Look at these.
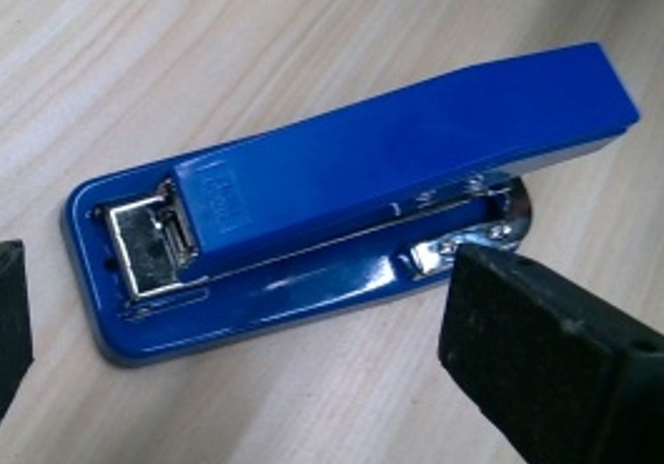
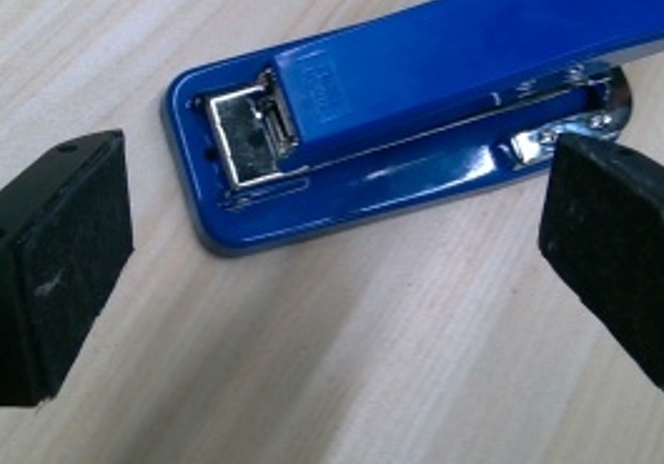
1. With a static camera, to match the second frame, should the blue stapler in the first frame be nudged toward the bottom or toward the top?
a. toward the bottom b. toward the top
b. toward the top
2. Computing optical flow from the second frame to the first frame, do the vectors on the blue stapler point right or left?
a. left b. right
a. left
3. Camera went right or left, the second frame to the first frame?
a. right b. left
a. right
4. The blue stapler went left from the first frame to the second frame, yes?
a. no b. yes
a. no
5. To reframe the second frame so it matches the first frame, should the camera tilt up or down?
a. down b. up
b. up
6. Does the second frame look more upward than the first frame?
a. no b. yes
a. no
